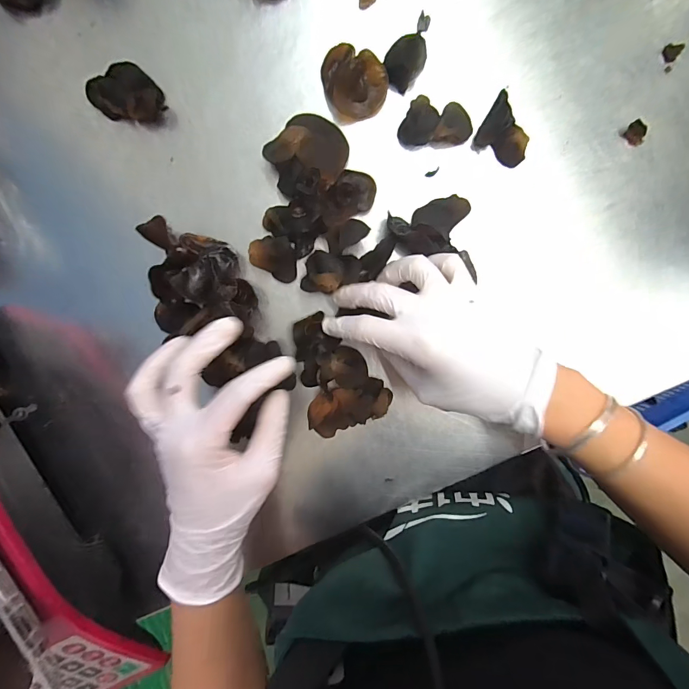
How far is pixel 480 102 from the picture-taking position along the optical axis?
11.28 inches

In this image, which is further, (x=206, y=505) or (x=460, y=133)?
(x=460, y=133)

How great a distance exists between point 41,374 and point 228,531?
0.228m

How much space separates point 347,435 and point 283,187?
204mm

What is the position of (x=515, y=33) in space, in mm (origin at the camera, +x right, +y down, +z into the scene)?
(128, -232, 282)

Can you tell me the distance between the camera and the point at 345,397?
0.292 m

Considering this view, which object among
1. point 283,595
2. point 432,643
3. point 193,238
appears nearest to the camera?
point 432,643

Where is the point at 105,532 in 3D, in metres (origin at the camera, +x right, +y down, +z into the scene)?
(-0.215, 0.169, 0.345)

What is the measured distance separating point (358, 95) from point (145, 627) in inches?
18.25

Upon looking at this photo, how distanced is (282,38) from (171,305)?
0.724 feet

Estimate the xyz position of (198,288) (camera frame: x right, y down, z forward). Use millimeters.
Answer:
(-105, -40, 273)

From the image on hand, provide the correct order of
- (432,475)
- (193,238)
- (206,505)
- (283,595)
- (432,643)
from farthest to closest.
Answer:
(432,475) → (193,238) → (283,595) → (206,505) → (432,643)

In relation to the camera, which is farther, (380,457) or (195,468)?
(380,457)

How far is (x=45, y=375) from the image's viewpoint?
33.2 centimetres

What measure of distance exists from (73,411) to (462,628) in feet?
1.138

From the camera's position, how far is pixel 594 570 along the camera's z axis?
235 millimetres

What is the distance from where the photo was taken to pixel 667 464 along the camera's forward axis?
24.0cm

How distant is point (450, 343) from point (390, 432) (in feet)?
0.355

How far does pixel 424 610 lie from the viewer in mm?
225

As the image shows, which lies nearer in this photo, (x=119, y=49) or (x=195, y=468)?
(x=195, y=468)

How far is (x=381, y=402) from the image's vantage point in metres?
0.297

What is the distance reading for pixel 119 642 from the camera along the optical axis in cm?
29.6

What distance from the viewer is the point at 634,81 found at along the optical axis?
28.4 centimetres
